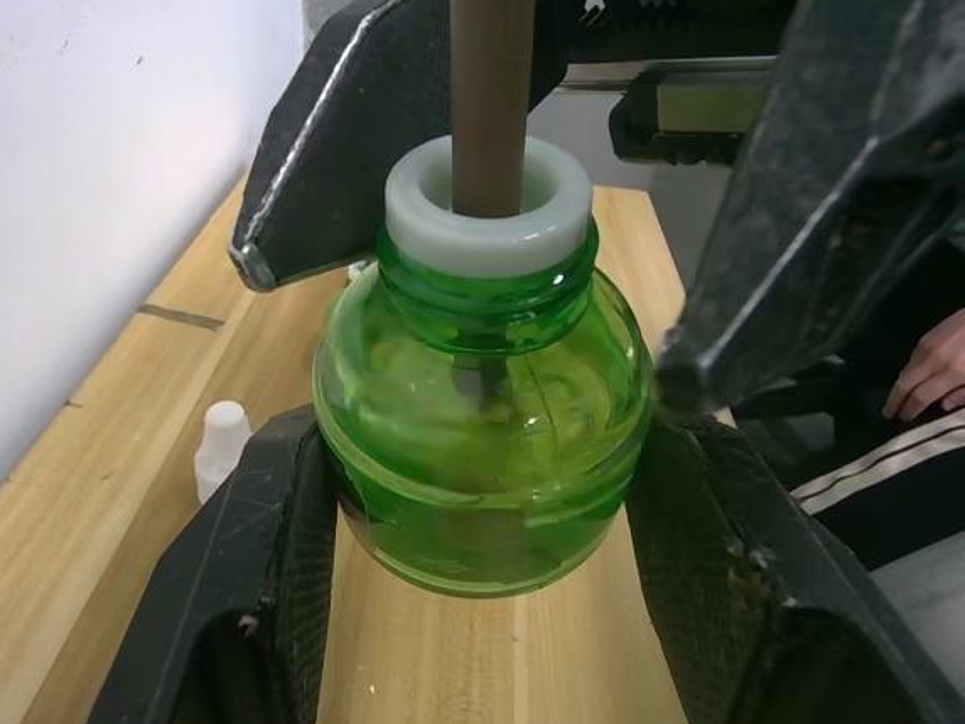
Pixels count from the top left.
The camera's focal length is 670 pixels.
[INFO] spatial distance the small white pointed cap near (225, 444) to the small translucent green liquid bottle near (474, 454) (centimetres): 17
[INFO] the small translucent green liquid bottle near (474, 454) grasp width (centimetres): 4
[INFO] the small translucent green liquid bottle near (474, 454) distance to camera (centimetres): 7
